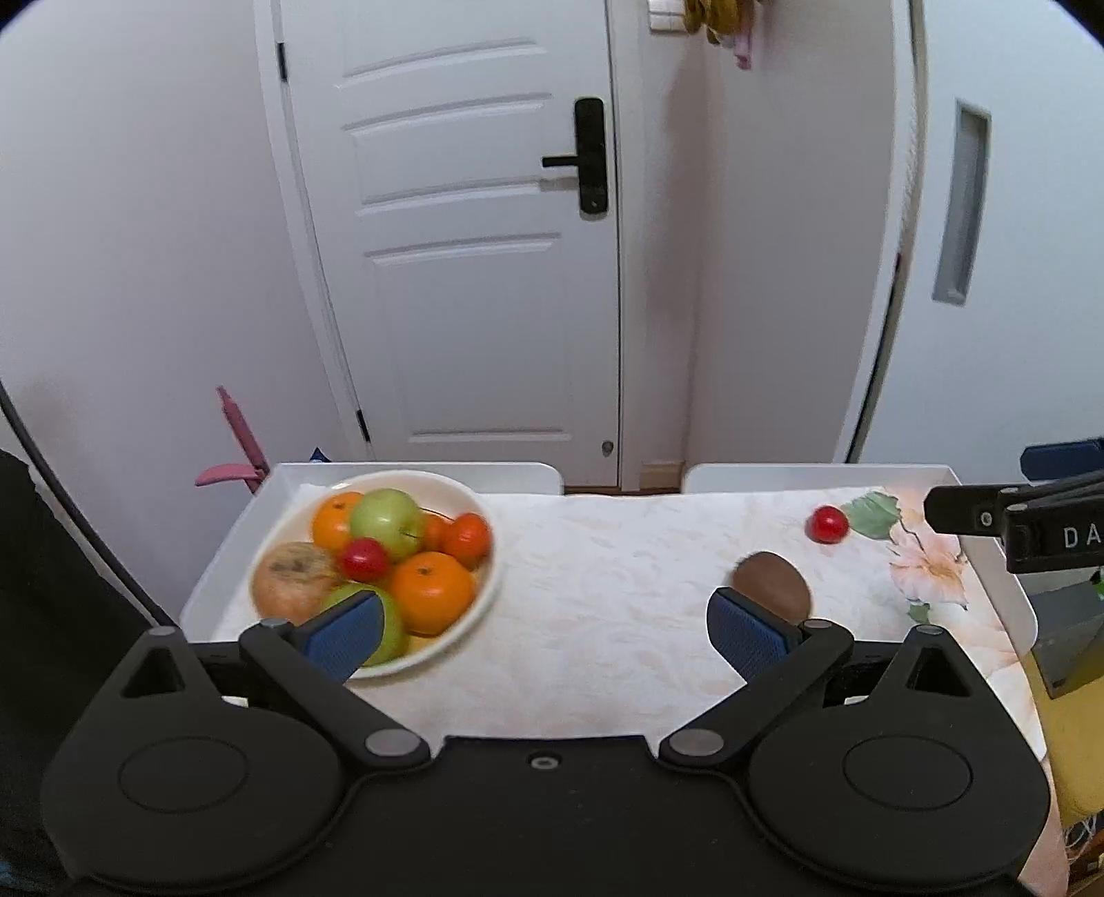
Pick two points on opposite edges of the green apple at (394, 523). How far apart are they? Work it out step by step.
True span ≈ 5.1 cm
Opposite edges: (358, 502), (421, 540)
Span in the image = √((421 - 358)² + (540 - 502)²) = 74 px
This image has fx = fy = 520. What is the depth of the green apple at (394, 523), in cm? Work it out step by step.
Distance from the camera = focal length · true span / span in the image = 520 · 5.1 / 74 = 35.8 cm
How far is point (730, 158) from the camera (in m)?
0.745
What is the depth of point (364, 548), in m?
0.304
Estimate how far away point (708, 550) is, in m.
0.390
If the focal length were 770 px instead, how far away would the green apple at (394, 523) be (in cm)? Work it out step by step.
Distance from the camera = focal length · true span / span in the image = 770 · 5.1 / 74 = 53.1 cm
